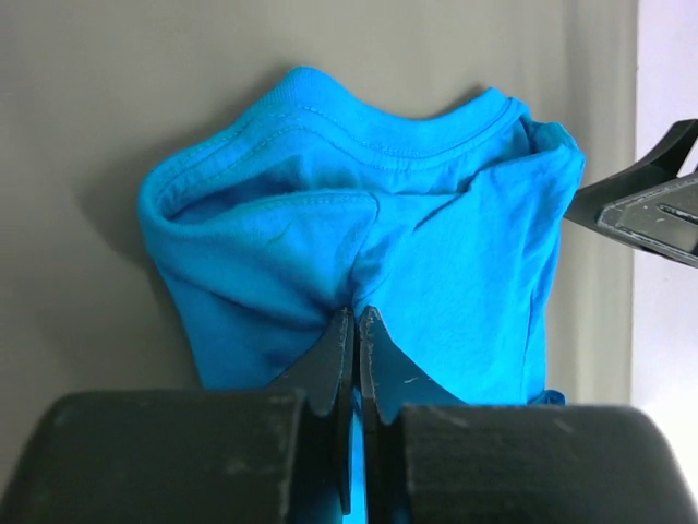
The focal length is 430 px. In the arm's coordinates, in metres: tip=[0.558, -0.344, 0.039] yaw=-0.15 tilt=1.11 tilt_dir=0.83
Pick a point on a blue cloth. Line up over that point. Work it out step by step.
Blue cloth: at (328, 202)
Spot straight below the gripper: (335, 314)
Offset right in the picture ≈ -0.019 m
Offset up in the picture ≈ 0.039 m
Picture right, in the arm's axes = (cos(yaw), sin(yaw)) = (cos(-0.15), sin(-0.15)) = (0.989, -0.149)
Picture up, in the arm's axes = (-sin(yaw), cos(yaw)) = (0.149, 0.989)
Move = offset right × picture right + offset up × picture up = -0.019 × (0.989, -0.149) + 0.039 × (0.149, 0.989) = (-0.013, 0.041) m
Target = tip + move = (0.558, -0.344) + (-0.013, 0.041) = (0.545, -0.303) m
Length of the move = √((-0.013)² + 0.041²) = 0.043 m
Lined up before moving (within 0.02 m)? 0.043 ≥ 0.02, so no
